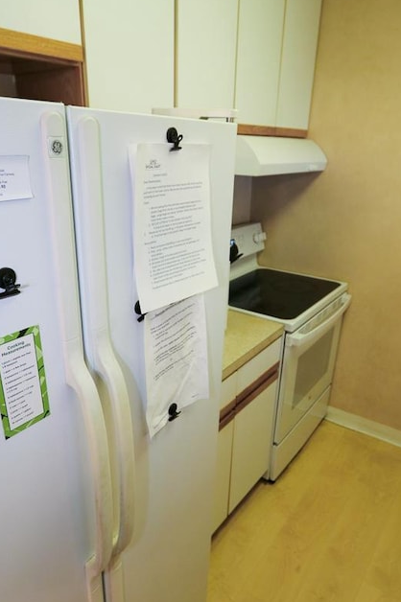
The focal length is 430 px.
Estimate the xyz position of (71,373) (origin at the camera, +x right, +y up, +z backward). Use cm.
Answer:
(-23, -13, -74)

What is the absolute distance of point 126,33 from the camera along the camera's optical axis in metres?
1.22

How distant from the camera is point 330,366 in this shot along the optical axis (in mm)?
2618

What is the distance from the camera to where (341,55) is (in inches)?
89.8

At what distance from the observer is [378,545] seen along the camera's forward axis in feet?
6.44

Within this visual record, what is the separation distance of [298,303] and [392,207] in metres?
0.74

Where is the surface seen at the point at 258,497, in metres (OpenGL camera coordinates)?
(0.30, -1.01, -2.19)

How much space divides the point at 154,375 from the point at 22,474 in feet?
1.10

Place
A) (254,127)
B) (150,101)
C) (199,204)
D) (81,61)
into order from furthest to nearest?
(254,127) → (150,101) → (81,61) → (199,204)

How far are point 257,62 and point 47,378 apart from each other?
1.68m

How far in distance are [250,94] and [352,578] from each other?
6.90 ft

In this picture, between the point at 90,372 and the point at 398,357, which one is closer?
the point at 90,372

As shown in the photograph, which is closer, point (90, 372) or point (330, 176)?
point (90, 372)

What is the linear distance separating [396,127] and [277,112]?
2.10 ft

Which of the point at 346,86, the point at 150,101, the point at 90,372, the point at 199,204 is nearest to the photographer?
the point at 90,372

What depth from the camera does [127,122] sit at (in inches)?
30.0

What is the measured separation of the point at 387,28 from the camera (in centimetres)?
215

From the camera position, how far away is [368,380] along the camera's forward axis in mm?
2611

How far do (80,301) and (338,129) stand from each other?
2.13 m

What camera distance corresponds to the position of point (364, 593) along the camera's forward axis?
1.75 meters

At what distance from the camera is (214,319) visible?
112 centimetres

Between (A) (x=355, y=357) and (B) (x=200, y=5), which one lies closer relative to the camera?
(B) (x=200, y=5)

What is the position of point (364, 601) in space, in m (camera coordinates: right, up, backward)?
(0.66, -1.21, -1.72)
